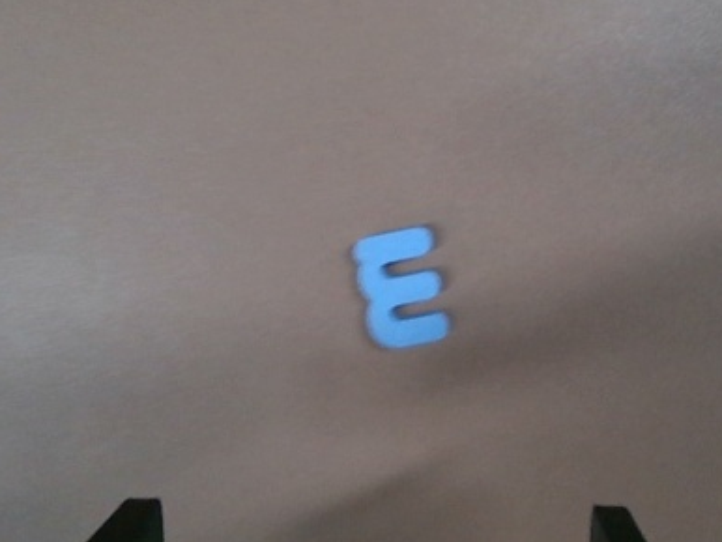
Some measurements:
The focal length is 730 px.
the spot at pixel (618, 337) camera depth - 9.2 in
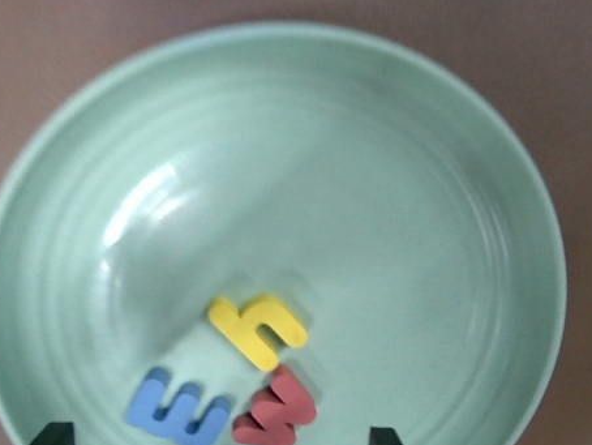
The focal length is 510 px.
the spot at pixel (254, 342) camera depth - 7.1 in
